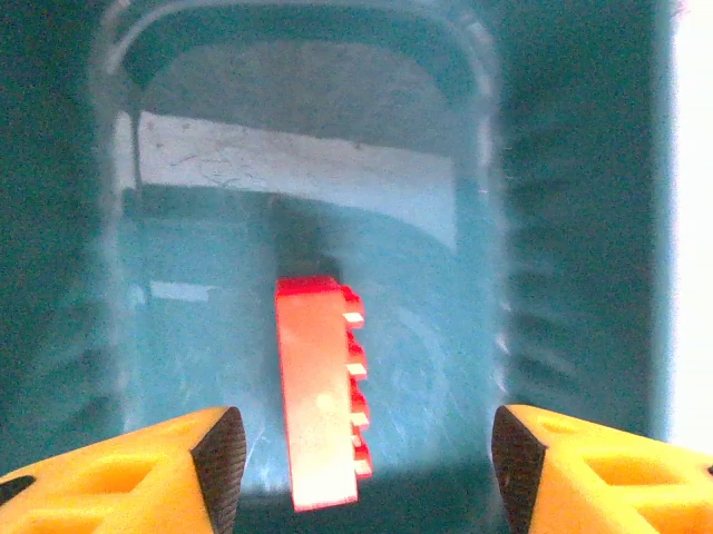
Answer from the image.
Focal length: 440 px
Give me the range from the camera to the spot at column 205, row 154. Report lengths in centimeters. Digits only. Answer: 14.1
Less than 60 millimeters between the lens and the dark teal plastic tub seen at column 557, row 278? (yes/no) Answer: No.
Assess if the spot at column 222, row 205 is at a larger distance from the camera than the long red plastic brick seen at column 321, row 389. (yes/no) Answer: Yes.
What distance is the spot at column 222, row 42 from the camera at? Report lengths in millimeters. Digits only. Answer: 138
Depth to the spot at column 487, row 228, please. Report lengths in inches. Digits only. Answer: 6.2
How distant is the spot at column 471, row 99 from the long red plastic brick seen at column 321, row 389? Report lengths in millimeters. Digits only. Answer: 110
